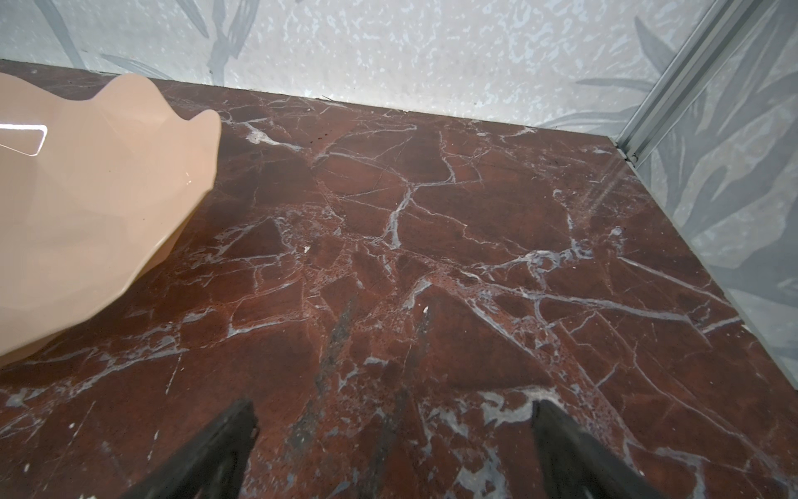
<question>Find the gripper displacement, left-right and up-down in the camera view, that aligns it with the peach bowl at (109,167).
A: right: 0.233 meters; down: 0.042 meters
B: left: 0.233 meters; down: 0.042 meters
C: right: 0.233 meters; up: 0.042 meters
D: left: 0.233 meters; up: 0.042 meters</question>
<answer>D: left: 0.233 meters; up: 0.042 meters</answer>
<question>The peach bowl at (109,167): still ahead of the fingertips after they advance 0.089 meters in the direction they face?
A: Yes
B: No</question>
<answer>A: Yes</answer>
